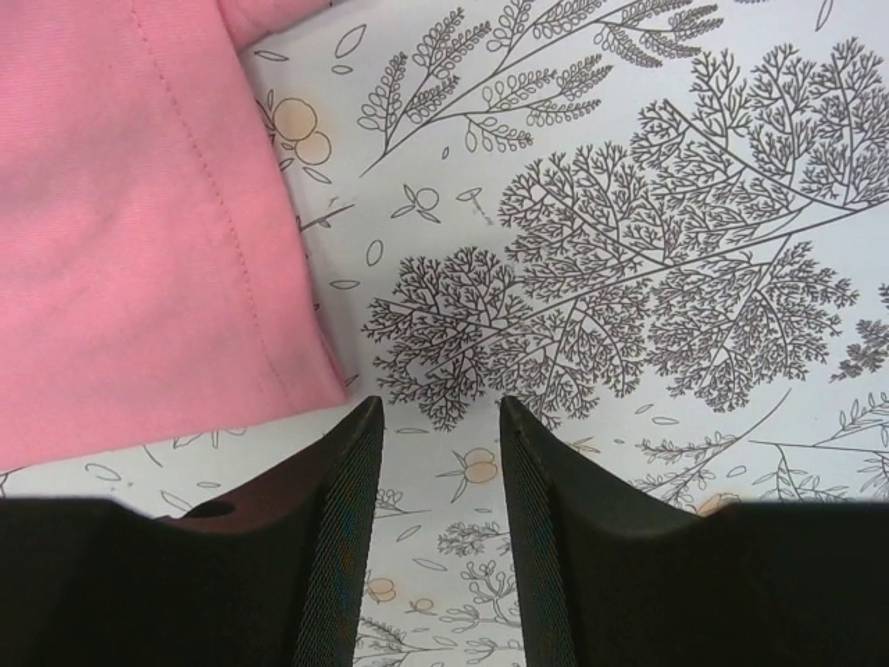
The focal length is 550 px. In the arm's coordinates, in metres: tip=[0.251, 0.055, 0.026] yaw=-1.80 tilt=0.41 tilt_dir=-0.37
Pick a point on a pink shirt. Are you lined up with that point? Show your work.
Pink shirt: pixel (159, 316)
Going straight down, the gripper lands at: (437, 376)
Gap right in the image ≈ -0.077 m
Gap up in the image ≈ 0.022 m
Image right, in the arm's axes = (cos(yaw), sin(yaw)) = (cos(-1.80), sin(-1.80)) = (-0.227, -0.974)
Image up, in the arm's axes = (-sin(yaw), cos(yaw)) = (0.974, -0.227)
Move = gap right · image right + gap up · image up = -0.077 · (-0.227, -0.974) + 0.022 · (0.974, -0.227) = (0.039, 0.070) m
Goal = tip + move = (0.251, 0.055) + (0.039, 0.070) = (0.290, 0.125) m
Distance to move = √(0.039² + 0.070²) = 0.080 m
Lined up (within 0.02 m)? 0.080 ≥ 0.02, so no
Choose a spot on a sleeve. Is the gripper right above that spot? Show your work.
Sleeve: pixel (254, 27)
Going straight down, the gripper lands at: (437, 376)
Gap right in the image ≈ -0.040 m
Gap up in the image ≈ 0.092 m
Image right, in the arm's axes = (cos(yaw), sin(yaw)) = (cos(-1.80), sin(-1.80)) = (-0.227, -0.974)
Image up, in the arm's axes = (-sin(yaw), cos(yaw)) = (0.974, -0.227)
Move = gap right · image right + gap up · image up = -0.040 · (-0.227, -0.974) + 0.092 · (0.974, -0.227) = (0.099, 0.018) m
Goal = tip + move = (0.251, 0.055) + (0.099, 0.018) = (0.350, 0.073) m
Distance to move = √(0.099² + 0.018²) = 0.101 m
Lined up (within 0.02 m)? 0.101 ≥ 0.02, so no
